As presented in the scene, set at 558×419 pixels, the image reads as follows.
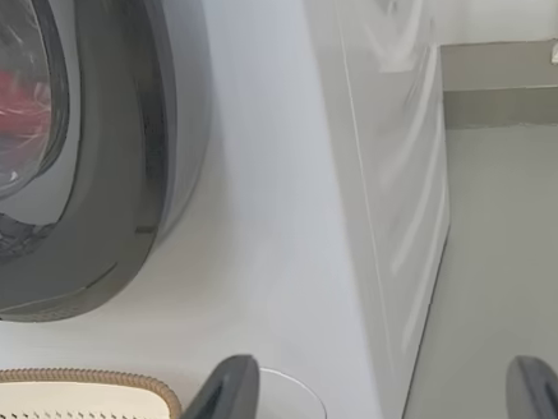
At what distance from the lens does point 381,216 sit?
1.654 feet

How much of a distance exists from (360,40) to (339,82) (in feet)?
0.184

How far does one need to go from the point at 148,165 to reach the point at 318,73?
0.372 ft

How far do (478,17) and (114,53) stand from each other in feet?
3.099

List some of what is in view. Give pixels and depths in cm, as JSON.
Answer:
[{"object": "door", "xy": [144, 132], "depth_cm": 37.4}]

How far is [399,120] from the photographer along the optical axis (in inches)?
21.46

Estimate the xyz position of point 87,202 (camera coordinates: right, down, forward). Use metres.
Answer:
(-0.122, -0.003, 0.429)

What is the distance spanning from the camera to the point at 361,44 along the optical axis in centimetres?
44.8

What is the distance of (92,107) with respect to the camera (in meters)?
0.386

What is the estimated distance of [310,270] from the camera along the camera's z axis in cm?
45.6

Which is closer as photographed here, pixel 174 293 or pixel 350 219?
pixel 350 219

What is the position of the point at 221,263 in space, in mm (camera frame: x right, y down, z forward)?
(-42, 42, 483)

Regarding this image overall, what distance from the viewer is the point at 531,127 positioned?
1064 millimetres

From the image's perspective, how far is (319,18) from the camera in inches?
14.77

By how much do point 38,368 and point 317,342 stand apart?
0.312m

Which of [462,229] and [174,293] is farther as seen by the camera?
[462,229]

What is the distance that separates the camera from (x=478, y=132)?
1.096m
